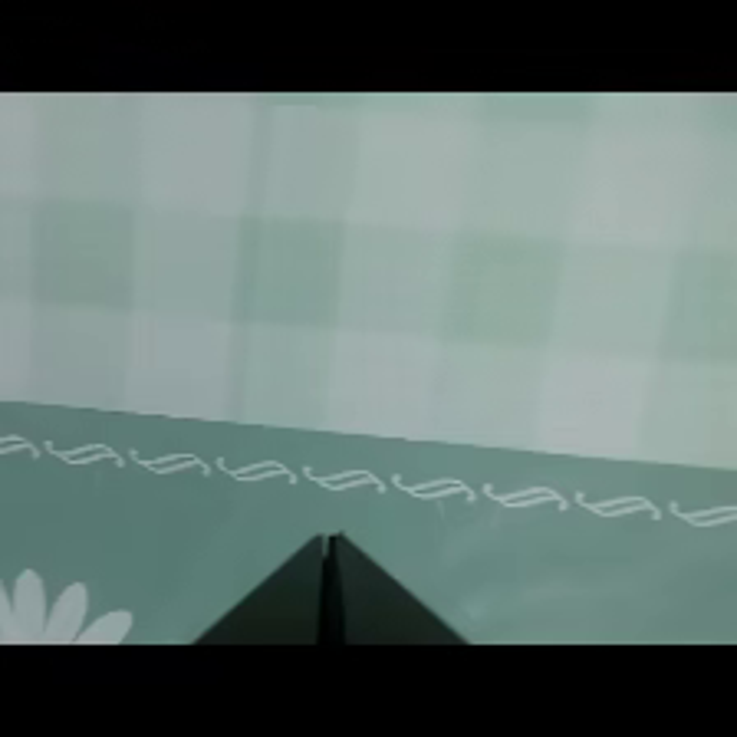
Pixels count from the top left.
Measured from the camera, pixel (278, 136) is 0.289 m away.
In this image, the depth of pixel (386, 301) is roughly 0.297 m.
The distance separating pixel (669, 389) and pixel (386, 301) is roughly 0.115 m.
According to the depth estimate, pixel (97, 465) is 0.323 m from the camera.
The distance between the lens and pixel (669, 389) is 0.294 m.
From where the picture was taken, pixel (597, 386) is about 0.296 m away.
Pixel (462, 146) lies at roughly 0.286 m from the camera.
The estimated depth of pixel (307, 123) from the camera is 0.287 m.
